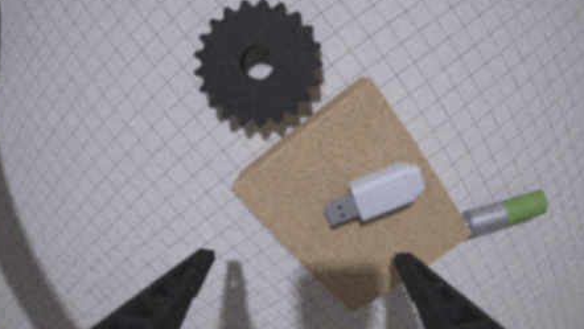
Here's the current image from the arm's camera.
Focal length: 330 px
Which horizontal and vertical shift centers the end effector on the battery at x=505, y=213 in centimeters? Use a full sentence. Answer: Aiming the tool tip at the battery at x=505, y=213 without moving forward requires 10.3 cm right and 0.9 cm up.
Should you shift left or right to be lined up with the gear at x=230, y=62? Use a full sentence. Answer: Relative to the gripper, the gear at x=230, y=62 is on the left.
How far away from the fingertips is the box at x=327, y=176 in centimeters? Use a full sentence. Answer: Measured from the fingertips, the box at x=327, y=176 is 3.5 cm away.
